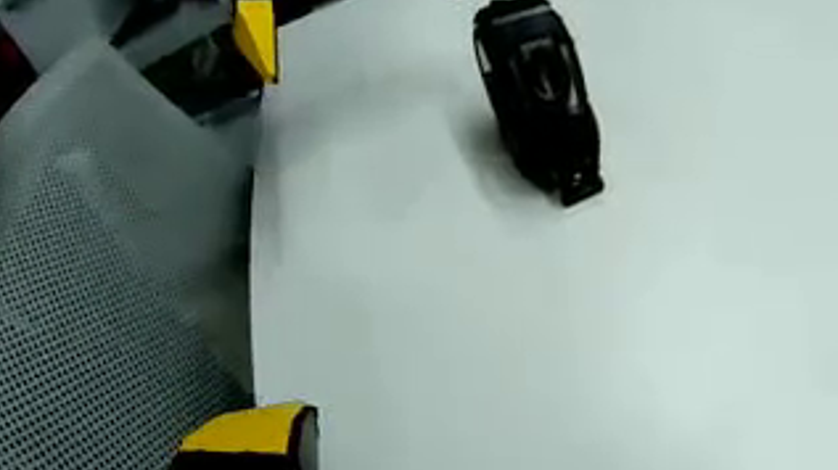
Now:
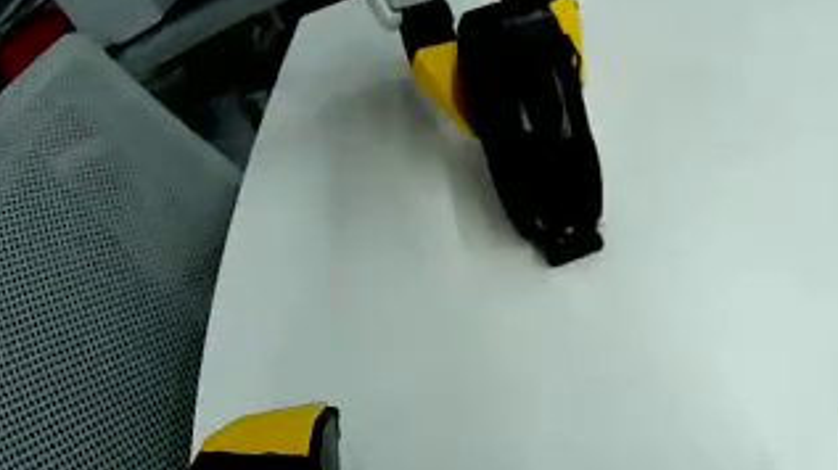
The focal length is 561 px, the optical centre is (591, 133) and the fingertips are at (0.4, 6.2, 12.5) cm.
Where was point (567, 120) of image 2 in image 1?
[573, 90]
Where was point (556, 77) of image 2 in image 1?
[562, 59]
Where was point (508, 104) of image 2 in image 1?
[529, 77]
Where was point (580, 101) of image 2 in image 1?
[580, 76]
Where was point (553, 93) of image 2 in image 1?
[564, 67]
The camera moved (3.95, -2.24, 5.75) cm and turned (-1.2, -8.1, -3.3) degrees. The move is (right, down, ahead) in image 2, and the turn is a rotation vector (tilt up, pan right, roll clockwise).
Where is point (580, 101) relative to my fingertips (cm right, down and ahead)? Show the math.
Match in image 1: (580, 76)
Lens distortion: small
Without the rotation = (580, 76) rotated by (1.2, 8.1, 3.3) degrees = (663, 65)
Parallax in x = 663 - 580 = 83 px
Pixels from centre = 663 - 591 = 72 px
Depth = (focal length · move right - pixels from centre · move ahead) / parallax = (561 · 3.95 - 72 · 5.75) / 83 = (2215.95 - 414) / 83 = 1801.95 / 83 = 21.7 cm
Right of the camera = (x - centre x) · depth / focal length = (580 - 591) · 21.7 / 561 = -0.4 cm
Down from the camera = (y - centre y) · depth / focal length = (101 - 133) · 21.7 / 561 = -1.2 cm
From the fingertips = (right, down, depth) - fingertips = (-0.4, -1.2, 21.7) - (0.4, 6.2, 12.5) = (-0.8, -7.4, 9.2) cm
If I closed now, would that point be between the fingertips? no
